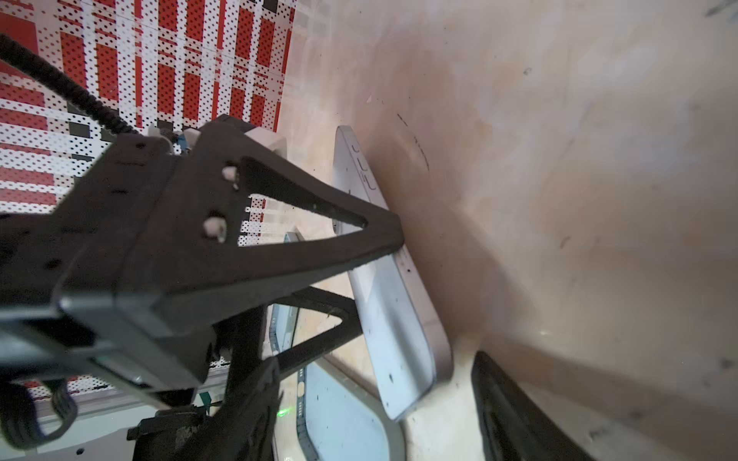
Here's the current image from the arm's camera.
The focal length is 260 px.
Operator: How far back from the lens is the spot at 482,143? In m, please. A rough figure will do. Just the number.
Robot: 0.10
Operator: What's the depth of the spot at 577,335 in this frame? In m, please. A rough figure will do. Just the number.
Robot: 0.07
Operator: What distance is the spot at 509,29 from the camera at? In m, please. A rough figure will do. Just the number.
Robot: 0.10
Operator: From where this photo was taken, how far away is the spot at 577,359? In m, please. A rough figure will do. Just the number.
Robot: 0.07
